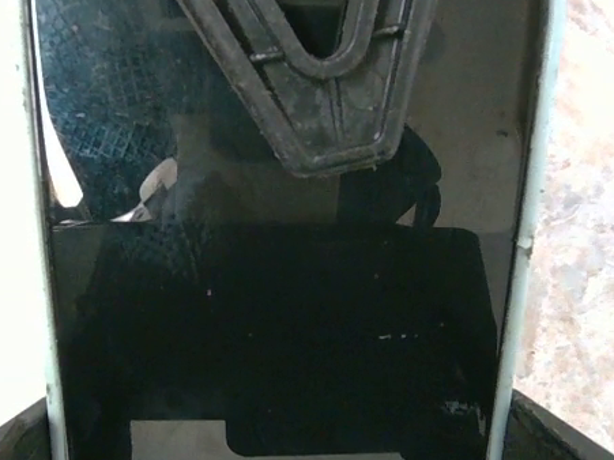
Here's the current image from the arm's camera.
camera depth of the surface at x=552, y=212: 0.280 metres
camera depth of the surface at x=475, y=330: 0.096 metres
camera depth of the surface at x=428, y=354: 0.096 metres
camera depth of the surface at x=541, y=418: 0.081 metres
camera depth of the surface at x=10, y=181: 0.220 metres
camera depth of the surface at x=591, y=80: 0.298 metres
